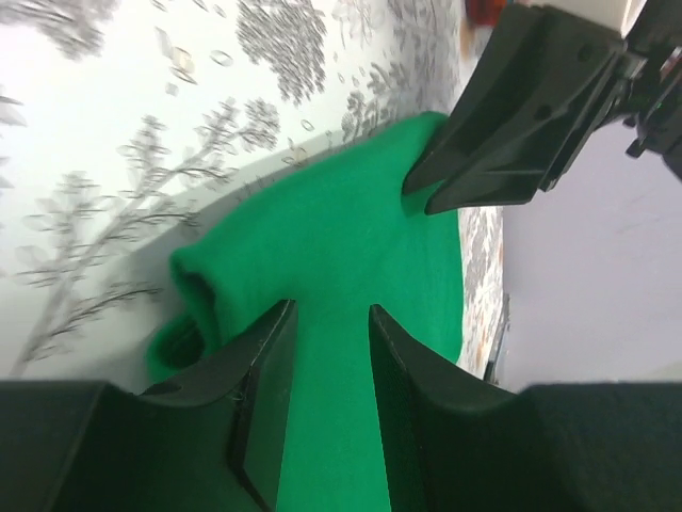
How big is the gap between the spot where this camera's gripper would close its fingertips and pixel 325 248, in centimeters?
3.3

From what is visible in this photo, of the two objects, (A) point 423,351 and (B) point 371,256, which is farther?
(B) point 371,256

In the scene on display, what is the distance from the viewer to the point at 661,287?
698 millimetres

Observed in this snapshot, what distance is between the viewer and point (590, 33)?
0.21 metres

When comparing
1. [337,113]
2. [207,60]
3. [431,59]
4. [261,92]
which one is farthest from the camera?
[431,59]

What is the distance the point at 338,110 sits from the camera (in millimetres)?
197

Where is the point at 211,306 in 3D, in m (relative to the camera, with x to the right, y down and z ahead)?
(-0.034, 0.013, 0.117)

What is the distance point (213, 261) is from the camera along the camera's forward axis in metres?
0.11

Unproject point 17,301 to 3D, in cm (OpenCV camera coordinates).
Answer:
(-6.6, 0.9, 8.6)

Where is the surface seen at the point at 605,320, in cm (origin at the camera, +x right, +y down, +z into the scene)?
(50.8, 11.3, 76.8)

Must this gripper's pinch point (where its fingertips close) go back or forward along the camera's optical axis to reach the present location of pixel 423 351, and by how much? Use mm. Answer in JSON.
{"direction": "back", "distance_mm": 52}

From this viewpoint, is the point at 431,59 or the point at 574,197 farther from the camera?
the point at 574,197

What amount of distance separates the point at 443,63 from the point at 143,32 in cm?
29.5

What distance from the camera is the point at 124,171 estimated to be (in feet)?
0.34

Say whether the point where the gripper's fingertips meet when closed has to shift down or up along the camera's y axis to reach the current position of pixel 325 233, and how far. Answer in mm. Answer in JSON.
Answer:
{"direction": "up", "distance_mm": 29}

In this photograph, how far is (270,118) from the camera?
15.4 cm

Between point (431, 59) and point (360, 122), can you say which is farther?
point (431, 59)

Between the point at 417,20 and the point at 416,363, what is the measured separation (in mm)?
271

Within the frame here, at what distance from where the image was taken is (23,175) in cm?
8.6

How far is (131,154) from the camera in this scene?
4.19 inches

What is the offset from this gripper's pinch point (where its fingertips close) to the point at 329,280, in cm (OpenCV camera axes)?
(0.0, -0.9, 2.8)

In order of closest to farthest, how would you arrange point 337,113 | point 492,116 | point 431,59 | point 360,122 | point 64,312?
point 64,312 < point 337,113 < point 360,122 < point 492,116 < point 431,59

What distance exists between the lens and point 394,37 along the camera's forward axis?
0.824ft

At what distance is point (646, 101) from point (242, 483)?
348 millimetres

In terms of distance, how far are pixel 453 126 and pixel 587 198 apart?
54.4cm

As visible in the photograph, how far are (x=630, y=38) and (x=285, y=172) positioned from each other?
0.26 m

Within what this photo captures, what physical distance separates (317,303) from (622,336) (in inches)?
32.20
